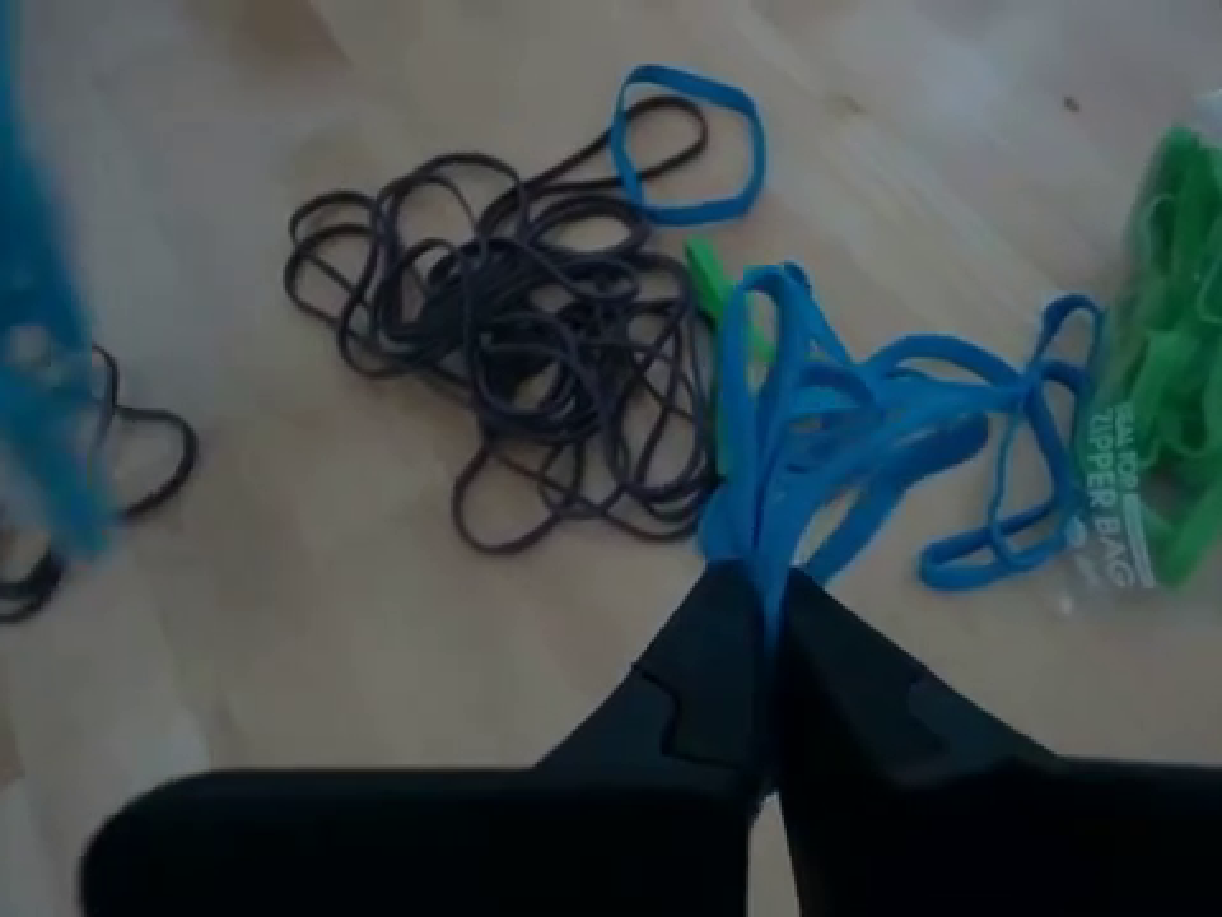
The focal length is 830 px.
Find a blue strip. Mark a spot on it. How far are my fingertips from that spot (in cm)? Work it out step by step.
Where the fingertips would meet: pixel (749, 605), depth: about 10.9 cm
Blue strip: pixel (670, 215), depth: about 25.5 cm
Forward = object depth - fingertip depth = 25.5 - 10.9 = 14.6 cm
Right of the fingertips: about -1.0 cm
Down from the fingertips: about -9.5 cm
Total distance = sqrt(forward^2 + right^2 + down^2) = sqrt(14.6^2 + (-1.0)^2 + (-9.5)^2) = 17.4 cm
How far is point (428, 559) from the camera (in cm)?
22.0
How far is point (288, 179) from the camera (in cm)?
28.3
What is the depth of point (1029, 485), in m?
0.21
